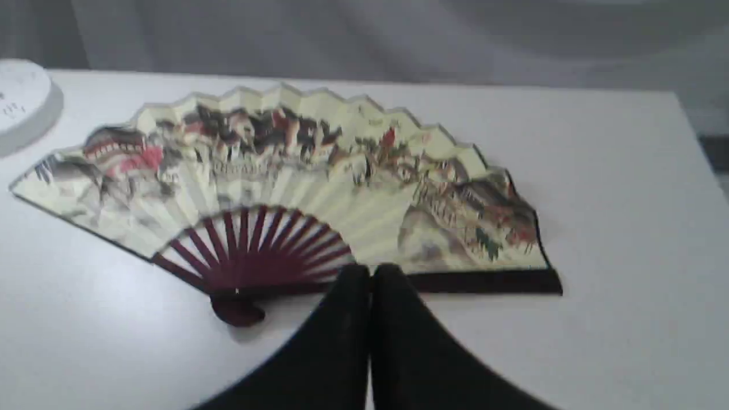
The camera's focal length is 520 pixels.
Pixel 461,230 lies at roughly 53.0 cm from the camera.
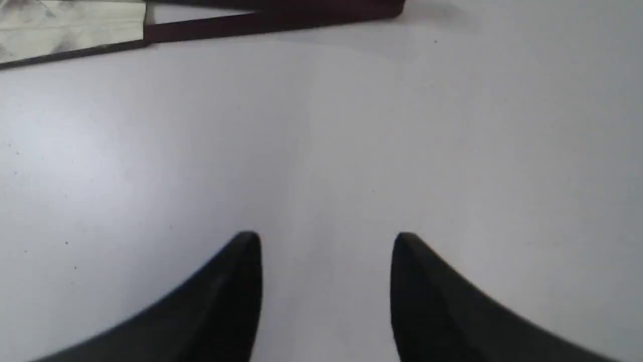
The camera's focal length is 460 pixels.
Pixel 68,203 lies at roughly 22.1 cm from the camera.
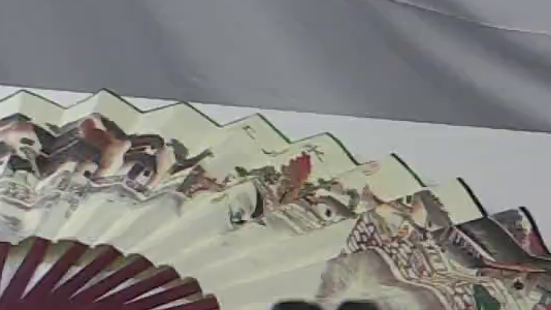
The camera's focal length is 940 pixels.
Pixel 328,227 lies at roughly 52.6 cm from the camera.
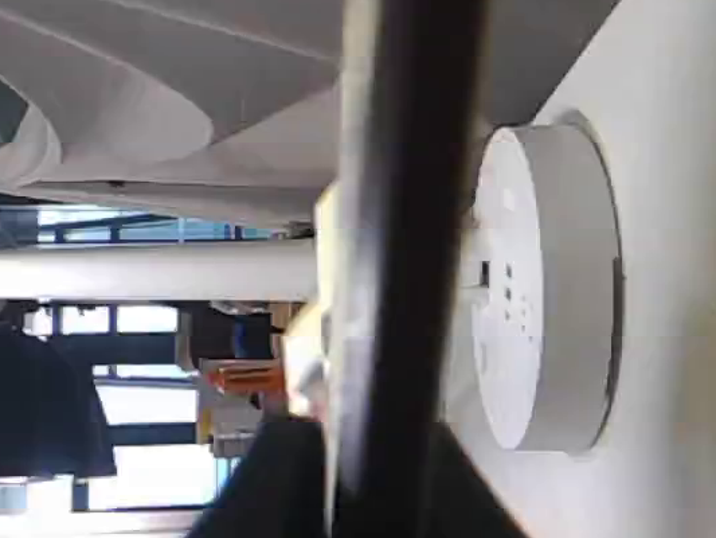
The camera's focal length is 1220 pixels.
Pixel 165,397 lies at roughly 464.7 cm from the camera.
